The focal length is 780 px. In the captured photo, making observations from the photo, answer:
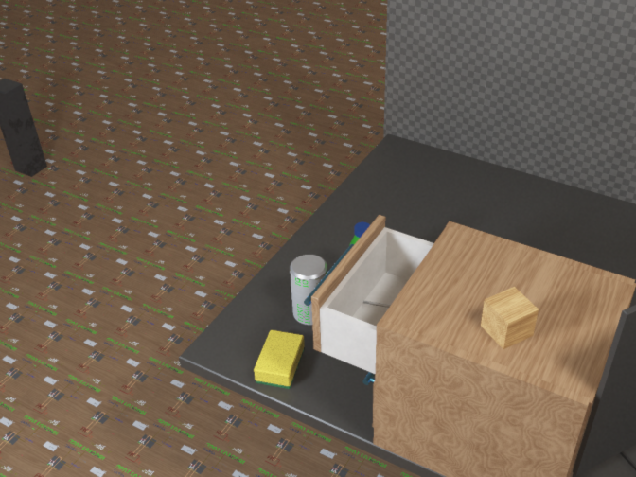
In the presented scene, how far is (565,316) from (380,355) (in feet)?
0.856

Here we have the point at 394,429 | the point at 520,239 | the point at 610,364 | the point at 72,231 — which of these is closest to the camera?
the point at 610,364

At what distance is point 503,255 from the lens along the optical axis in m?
1.168

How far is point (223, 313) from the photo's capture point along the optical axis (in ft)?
4.836

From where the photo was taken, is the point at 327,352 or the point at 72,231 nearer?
the point at 327,352

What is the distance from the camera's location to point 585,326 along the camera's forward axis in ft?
3.443

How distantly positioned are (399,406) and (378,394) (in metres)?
0.037

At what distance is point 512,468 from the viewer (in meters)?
1.095

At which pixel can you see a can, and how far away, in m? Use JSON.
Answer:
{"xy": [304, 283], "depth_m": 1.373}

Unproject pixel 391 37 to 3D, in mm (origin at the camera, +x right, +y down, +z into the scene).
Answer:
(167, -457, 1772)

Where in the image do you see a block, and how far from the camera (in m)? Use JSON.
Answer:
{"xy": [509, 317], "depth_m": 0.999}

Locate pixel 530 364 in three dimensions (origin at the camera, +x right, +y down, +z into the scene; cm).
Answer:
(27.5, 16.4, 100.2)

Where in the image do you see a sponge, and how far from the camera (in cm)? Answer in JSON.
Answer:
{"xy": [279, 359], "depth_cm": 133.6}

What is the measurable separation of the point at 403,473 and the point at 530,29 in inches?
41.87

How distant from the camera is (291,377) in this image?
1.323 m

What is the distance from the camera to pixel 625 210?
5.497 feet

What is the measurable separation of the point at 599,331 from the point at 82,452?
1.392 meters

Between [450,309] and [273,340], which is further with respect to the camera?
[273,340]

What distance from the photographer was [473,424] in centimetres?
108.3

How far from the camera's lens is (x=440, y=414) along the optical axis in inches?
43.59
